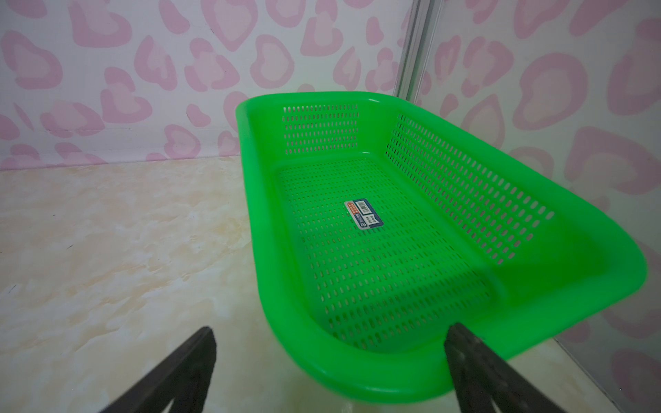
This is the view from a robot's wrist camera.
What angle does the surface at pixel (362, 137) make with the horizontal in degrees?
84
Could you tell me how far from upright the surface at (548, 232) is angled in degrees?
1
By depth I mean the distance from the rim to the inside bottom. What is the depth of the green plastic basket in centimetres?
9.2
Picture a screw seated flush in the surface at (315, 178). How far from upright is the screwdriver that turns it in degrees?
3
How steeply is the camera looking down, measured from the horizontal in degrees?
38
